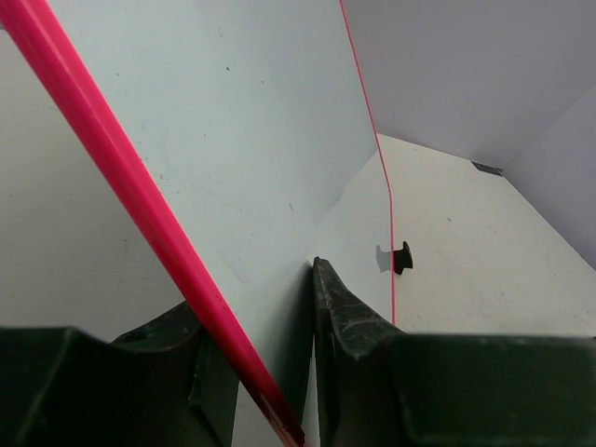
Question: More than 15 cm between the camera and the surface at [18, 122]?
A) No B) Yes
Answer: B

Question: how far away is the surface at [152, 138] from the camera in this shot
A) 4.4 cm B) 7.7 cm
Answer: B

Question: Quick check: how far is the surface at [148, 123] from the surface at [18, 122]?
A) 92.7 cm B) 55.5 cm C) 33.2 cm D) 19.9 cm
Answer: C

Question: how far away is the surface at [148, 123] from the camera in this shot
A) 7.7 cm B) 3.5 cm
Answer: A

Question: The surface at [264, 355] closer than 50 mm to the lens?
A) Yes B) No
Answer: B

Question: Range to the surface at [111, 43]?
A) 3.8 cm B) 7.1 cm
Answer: B

